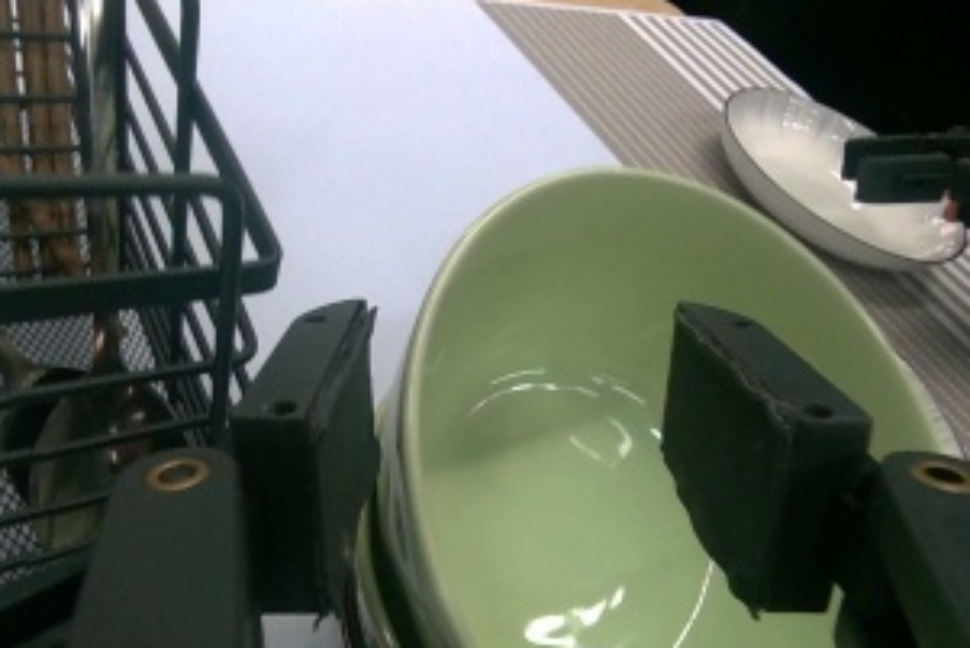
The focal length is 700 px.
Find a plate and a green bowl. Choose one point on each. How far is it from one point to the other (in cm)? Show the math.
Plate: at (787, 133), depth: about 51.6 cm
Green bowl: at (517, 427), depth: about 19.1 cm
Gap across the image: about 29.1 cm
Depth gap = 51.6 - 19.1 = 32.5 cm
Distance = sqrt(gap across the image^2 + depth gap^2) = sqrt(29.1^2 + 32.5^2) = 43.6 cm
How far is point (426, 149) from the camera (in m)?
0.374
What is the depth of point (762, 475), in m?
0.082
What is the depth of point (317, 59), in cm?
39.8
